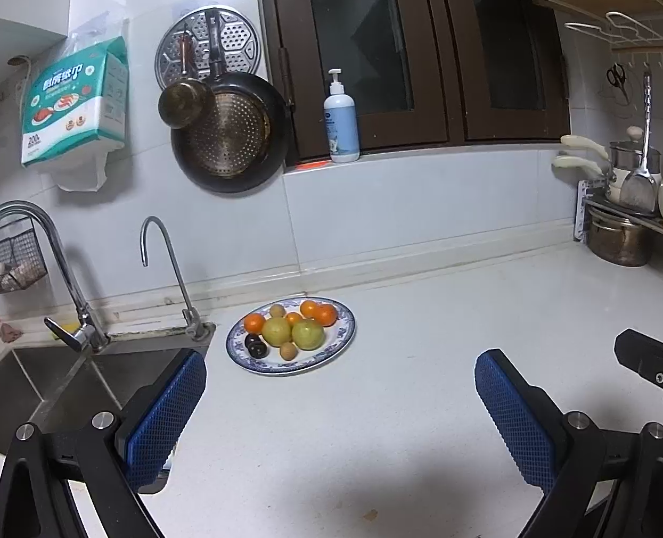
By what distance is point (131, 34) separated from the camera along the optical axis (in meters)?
0.437

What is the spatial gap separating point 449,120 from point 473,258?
314mm

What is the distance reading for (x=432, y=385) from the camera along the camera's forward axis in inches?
15.31

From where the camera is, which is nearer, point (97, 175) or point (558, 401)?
point (558, 401)

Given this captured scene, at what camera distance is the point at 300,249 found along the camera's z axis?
2.145 feet

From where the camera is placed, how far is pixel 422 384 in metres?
0.394

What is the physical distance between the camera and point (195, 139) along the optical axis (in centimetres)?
50.8

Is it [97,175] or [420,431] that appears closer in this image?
[420,431]

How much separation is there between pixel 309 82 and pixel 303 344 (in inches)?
19.65

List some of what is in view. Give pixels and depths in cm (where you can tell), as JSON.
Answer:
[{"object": "white table", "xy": [423, 349], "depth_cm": 45.5}, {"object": "blue-rimmed plate", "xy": [344, 331], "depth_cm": 51.3}, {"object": "sink", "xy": [24, 391]}]

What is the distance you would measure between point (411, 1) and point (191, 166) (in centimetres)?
58.2

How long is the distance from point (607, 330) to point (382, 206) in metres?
0.482

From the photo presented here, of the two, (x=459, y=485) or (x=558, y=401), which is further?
(x=558, y=401)

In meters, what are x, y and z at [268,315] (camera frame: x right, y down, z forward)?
(-0.118, 0.086, 0.598)

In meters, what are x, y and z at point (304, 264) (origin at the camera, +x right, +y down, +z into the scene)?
(-0.054, -0.009, 0.667)

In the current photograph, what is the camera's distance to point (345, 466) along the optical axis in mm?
300

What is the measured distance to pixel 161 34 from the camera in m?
0.450

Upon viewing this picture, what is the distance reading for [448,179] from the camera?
0.623 m
